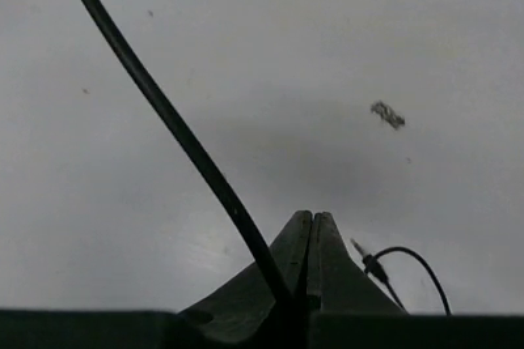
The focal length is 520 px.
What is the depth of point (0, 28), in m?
0.512
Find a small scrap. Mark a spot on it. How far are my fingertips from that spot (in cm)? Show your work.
Where the fingertips would meet: at (312, 224), depth ≈ 14.9 cm
Small scrap: at (388, 115), depth ≈ 37.8 cm
Ahead = object depth - fingertip depth = 37.8 - 14.9 = 22.9 cm
Right of the fingertips ≈ 4.7 cm
Down from the fingertips ≈ -5.0 cm
Total distance = sqrt(ahead^2 + right^2 + down^2) = sqrt(22.9^2 + 4.7^2 + (-5.0)^2) = 23.9 cm
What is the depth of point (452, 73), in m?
0.378
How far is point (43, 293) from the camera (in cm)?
39.0
